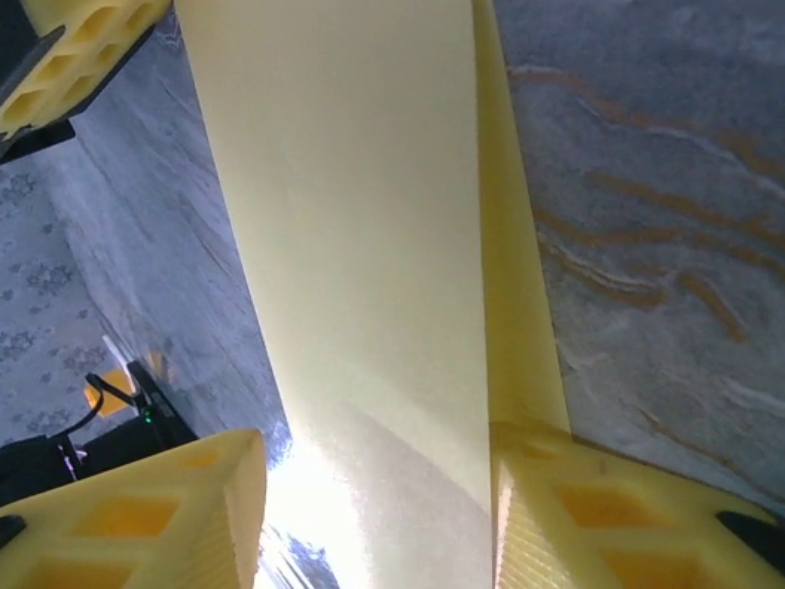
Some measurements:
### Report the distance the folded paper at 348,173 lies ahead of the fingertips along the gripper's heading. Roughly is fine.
3 centimetres.

